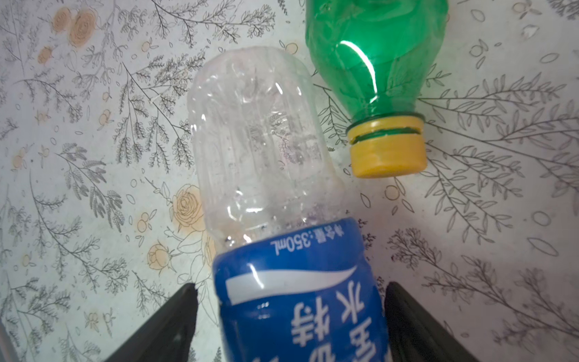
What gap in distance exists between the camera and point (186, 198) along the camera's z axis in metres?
0.16

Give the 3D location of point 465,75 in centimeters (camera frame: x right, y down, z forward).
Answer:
(9.3, -5.2, 11.8)

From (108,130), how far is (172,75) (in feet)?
0.24

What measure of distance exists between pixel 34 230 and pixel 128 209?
110 mm

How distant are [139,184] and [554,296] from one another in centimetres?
24.3

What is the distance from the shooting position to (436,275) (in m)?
0.11

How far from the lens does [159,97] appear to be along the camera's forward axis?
18.1cm

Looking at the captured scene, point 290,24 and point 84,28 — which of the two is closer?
point 290,24

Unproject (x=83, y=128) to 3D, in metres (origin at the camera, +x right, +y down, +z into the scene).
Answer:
(-0.184, -0.044, 0.205)

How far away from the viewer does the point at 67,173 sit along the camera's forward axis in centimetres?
20.4

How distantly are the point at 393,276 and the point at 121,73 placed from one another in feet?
0.83

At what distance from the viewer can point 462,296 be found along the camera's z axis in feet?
0.36

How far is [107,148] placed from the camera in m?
0.19

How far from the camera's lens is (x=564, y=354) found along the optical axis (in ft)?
0.32

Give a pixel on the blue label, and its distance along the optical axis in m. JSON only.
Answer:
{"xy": [295, 301], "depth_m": 0.069}

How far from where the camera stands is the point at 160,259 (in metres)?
0.16

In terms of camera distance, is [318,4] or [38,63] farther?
[38,63]

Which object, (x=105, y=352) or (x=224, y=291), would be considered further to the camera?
(x=105, y=352)
